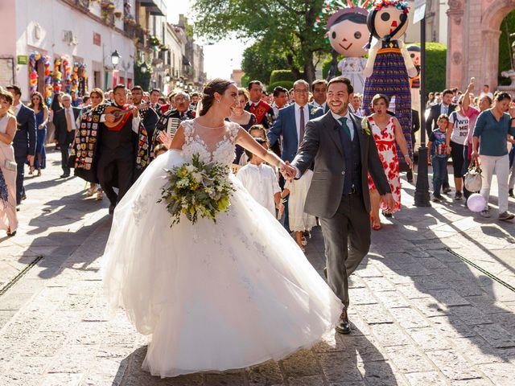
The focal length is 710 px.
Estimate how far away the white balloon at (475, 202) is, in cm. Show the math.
Endpoints: (466, 202), (486, 202)
Real size ~ 28.2 cm
Apparent size = 486 - 466 = 20 px
Depth = focal length * real size / apparent size = 710 * 28.2 / 20 = 1001.1 cm
